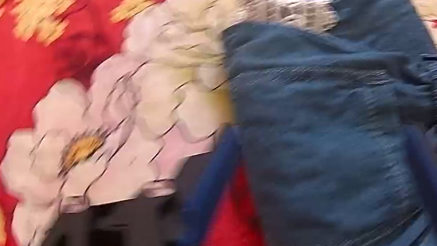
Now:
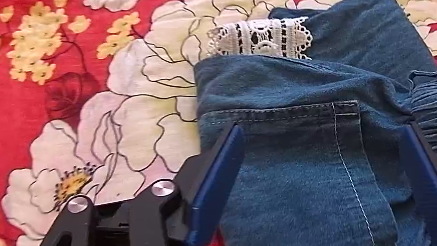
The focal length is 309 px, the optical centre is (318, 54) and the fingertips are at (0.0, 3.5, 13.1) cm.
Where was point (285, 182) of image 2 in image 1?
[325, 149]
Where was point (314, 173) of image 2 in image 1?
[354, 140]
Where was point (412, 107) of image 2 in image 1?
[431, 77]
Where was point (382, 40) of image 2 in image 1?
[396, 29]
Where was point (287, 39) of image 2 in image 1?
[314, 16]
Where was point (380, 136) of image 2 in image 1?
[406, 102]
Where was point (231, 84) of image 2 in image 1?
[266, 49]
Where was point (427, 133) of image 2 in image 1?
out of view
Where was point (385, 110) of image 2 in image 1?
[407, 81]
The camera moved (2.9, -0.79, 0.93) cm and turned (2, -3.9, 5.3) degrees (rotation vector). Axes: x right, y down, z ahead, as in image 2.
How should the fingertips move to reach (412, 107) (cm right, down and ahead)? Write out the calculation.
Same point in image 1: (431, 77)
Lens distortion: small
Corrected for the turn = (431, 77) rotated by (-2, 3.9, -5.3) degrees = (458, 77)
Shift in x = 458 - 412 = 46 px
Pixels from centre = 458 - 318 = 140 px
Depth = (focal length · move right - pixels from centre · move ahead) / shift = (309 · 2.9 - 140 · 0.93) / 46 = (896.1 - 130.2) / 46 = 765.9 / 46 = 16.6 cm
Right of the camera ≈ 5.3 cm
Down from the camera ≈ 3.0 cm
From the fingertips = (right, down, depth) - fingertips = (5.3, 3.0, 16.6) - (0.0, 3.5, 13.1) = (5.3, -0.5, 3.5) cm
Would the fingertips close on that exact spot? no
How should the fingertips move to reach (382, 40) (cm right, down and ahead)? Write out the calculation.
Same point in image 1: (396, 29)
Lens distortion: small
Corrected for the turn = (396, 29) rotated by (-2, 3.9, -5.3) degrees = (416, 31)
Shift in x = 416 - 382 = 34 px
Pixels from centre = 416 - 318 = 98 px
Depth = (focal length · move right - pixels from centre · move ahead) / shift = (309 · 2.9 - 98 · 0.93) / 34 = (896.1 - 91.14) / 34 = 804.96 / 34 = 23.7 cm
Right of the camera = (x - centre x) · depth / focal length = (382 - 318) · 23.7 / 309 = 4.9 cm
Down from the camera = (y - centre y) · depth / focal length = (40 - 54) · 23.7 / 309 = -1.1 cm
From the fingertips = (right, down, depth) - fingertips = (4.9, -1.1, 23.7) - (0.0, 3.5, 13.1) = (4.9, -4.6, 10.6) cm
Would the fingertips close on that exact spot? no
